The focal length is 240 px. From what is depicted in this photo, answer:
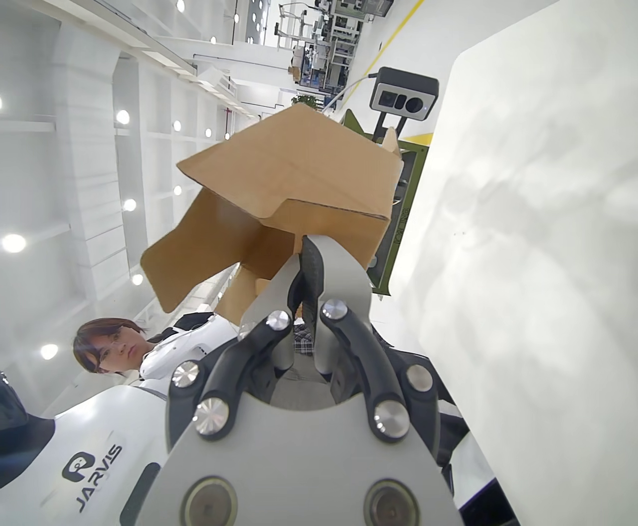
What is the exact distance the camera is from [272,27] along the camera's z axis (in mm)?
5530

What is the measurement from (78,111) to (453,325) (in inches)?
200.19

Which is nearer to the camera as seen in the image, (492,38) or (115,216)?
(492,38)

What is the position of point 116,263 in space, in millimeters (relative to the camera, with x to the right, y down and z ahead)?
(-3552, 239, 4262)

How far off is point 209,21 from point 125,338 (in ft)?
23.40

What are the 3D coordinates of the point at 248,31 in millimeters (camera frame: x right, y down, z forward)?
(-1517, -5503, 5674)

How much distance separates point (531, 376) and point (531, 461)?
3.82 inches

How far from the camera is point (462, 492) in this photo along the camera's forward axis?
571mm

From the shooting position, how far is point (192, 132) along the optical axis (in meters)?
5.68

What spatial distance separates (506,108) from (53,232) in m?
5.07

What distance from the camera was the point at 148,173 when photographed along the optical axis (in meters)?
4.67

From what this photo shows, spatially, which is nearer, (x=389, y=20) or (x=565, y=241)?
(x=565, y=241)

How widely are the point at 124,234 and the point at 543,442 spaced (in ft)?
18.48

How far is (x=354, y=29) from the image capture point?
438.9 centimetres

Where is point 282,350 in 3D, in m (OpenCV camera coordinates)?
(-0.010, 0.034, 0.081)

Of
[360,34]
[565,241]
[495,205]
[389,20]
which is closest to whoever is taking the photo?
[565,241]

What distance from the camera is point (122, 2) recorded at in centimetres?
314.0

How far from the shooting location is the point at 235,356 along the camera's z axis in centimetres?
7.0

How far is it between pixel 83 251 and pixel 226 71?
458.0 centimetres

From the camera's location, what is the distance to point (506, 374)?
11.63 inches

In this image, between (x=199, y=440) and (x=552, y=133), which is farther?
(x=552, y=133)

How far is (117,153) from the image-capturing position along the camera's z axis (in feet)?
13.28

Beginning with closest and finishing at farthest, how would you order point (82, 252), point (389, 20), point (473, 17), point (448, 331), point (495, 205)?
point (495, 205)
point (448, 331)
point (473, 17)
point (389, 20)
point (82, 252)
